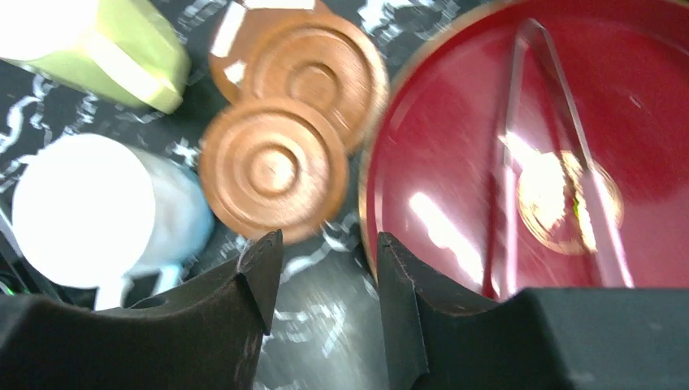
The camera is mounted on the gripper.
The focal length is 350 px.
After rotating the image 180 degrees, would the white mug at pixel column 113, row 217 be shown higher than the yellow mug at pixel column 101, row 44?
yes
If this photo were rotated 180 degrees, would the yellow mug at pixel column 101, row 44 end up right of centre?
yes
If this photo were rotated 180 degrees, would the white mug at pixel column 113, row 217 end up right of centre?
yes
